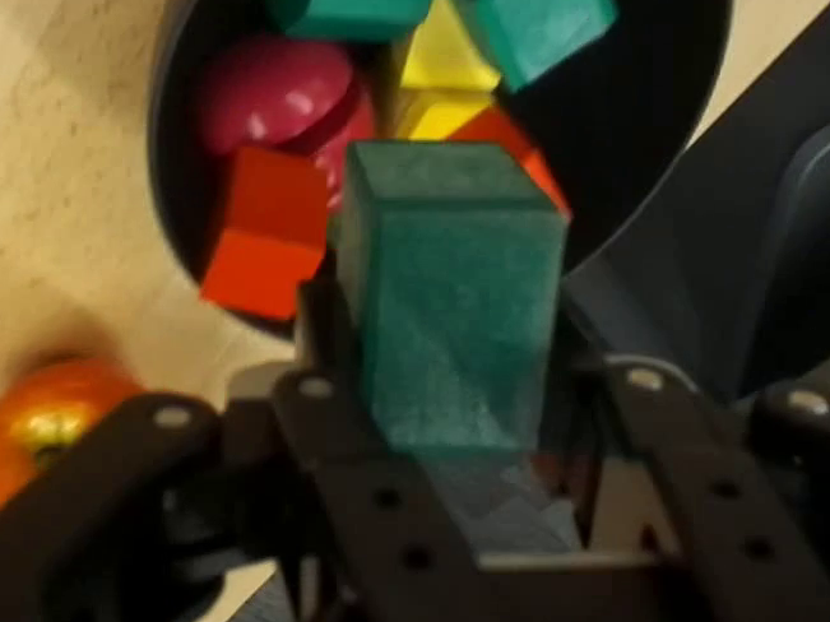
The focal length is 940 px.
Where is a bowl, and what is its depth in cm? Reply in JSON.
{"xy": [654, 114], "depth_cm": 29.1}
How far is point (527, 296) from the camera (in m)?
0.141
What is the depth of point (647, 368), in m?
0.132
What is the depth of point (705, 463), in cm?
10.1
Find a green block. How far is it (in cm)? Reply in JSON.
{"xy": [457, 281], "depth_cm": 14.0}
